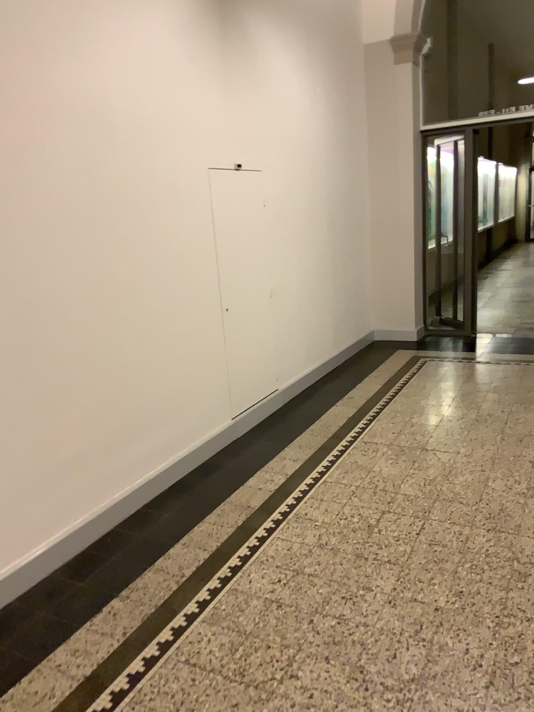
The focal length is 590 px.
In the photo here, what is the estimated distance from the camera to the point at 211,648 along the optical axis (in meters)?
2.03

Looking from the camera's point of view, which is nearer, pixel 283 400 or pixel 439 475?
pixel 439 475

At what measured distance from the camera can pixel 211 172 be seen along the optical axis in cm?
361

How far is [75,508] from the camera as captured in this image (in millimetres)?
2734

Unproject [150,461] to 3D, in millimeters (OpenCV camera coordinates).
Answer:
(-636, 624, 3242)

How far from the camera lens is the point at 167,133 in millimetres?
3195

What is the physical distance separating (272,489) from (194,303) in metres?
1.19

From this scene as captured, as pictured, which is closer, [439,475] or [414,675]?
[414,675]

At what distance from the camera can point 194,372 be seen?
3562 mm

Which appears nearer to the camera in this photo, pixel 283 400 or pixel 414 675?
pixel 414 675

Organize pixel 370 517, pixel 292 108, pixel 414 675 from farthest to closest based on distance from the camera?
pixel 292 108, pixel 370 517, pixel 414 675

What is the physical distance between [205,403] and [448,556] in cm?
175

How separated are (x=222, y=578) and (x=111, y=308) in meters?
1.36

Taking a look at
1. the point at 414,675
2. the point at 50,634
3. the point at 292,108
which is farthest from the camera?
the point at 292,108

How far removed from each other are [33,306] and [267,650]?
63.4 inches

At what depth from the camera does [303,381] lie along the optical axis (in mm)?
4914

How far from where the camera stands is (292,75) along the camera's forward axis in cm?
456

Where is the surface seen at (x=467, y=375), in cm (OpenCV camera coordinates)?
(165, 22, 482)

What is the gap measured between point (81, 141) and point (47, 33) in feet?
1.44

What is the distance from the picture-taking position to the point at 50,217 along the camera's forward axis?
252 centimetres

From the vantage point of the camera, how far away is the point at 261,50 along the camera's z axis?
4109mm

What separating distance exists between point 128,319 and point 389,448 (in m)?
1.74

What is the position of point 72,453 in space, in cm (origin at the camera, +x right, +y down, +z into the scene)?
(-89, 48, 270)
